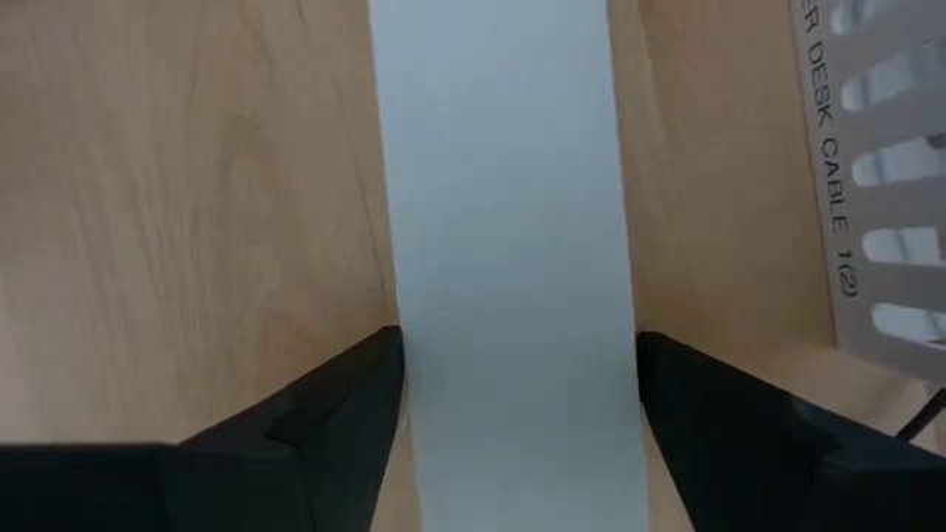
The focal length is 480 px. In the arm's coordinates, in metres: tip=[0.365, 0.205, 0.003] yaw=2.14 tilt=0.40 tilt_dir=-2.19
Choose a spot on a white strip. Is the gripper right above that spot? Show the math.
White strip: pixel (497, 96)
Spot straight below the gripper: (522, 349)
Gap right in the image ≈ -0.005 m
Gap up in the image ≈ 0.055 m
Image right, in the arm's axes = (cos(yaw), sin(yaw)) = (cos(2.14), sin(2.14)) = (-0.539, 0.842)
Image up, in the arm's axes = (-sin(yaw), cos(yaw)) = (-0.842, -0.539)
Move = gap right * image right + gap up * image up = -0.005 * (-0.539, 0.842) + 0.055 * (-0.842, -0.539) = (-0.044, -0.034) m
Target = tip + move = (0.365, 0.205) + (-0.044, -0.034) = (0.321, 0.171) m
Length of the move = sqrt((-0.044)^2 + (-0.034)^2) = 0.056 m
Lined up (within 0.02 m)? 0.056 >= 0.02, so no
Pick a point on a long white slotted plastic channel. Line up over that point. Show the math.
Long white slotted plastic channel: pixel (872, 42)
Spot straight below the gripper: (522, 349)
Gap right in the image ≈ 0.064 m
Gap up in the image ≈ 0.059 m
Image right, in the arm's axes = (cos(yaw), sin(yaw)) = (cos(2.14), sin(2.14)) = (-0.539, 0.842)
Image up, in the arm's axes = (-sin(yaw), cos(yaw)) = (-0.842, -0.539)
Move = gap right * image right + gap up * image up = 0.064 * (-0.539, 0.842) + 0.059 * (-0.842, -0.539) = (-0.084, 0.022) m
Target = tip + move = (0.365, 0.205) + (-0.084, 0.022) = (0.281, 0.227) m
Length of the move = sqrt((-0.084)^2 + 0.022^2) = 0.087 m
Lined up before moving (within 0.02 m)? 0.087 >= 0.02, so no
